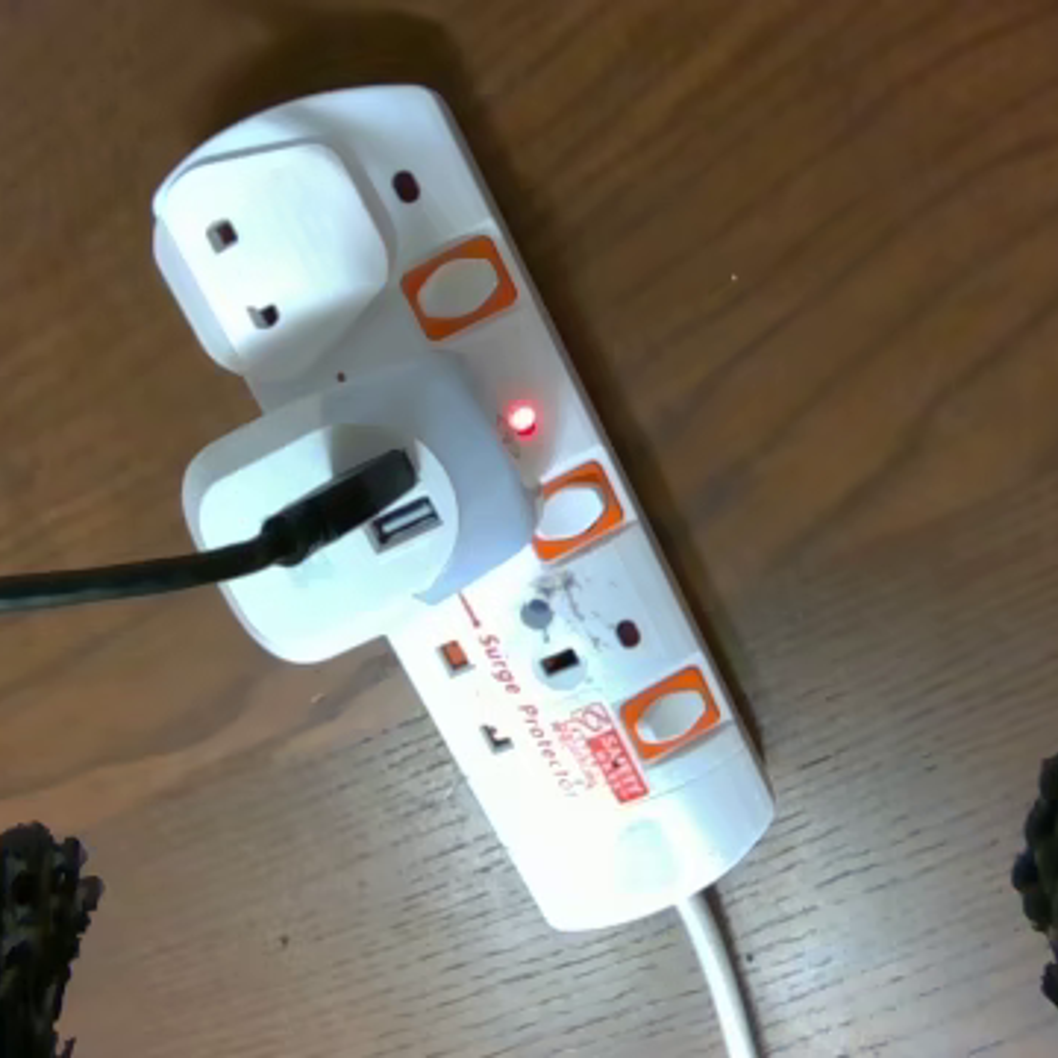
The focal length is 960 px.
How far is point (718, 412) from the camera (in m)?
0.227
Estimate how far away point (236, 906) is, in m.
0.286
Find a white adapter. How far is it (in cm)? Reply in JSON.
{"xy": [333, 248], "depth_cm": 19.8}
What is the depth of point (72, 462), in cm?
25.3
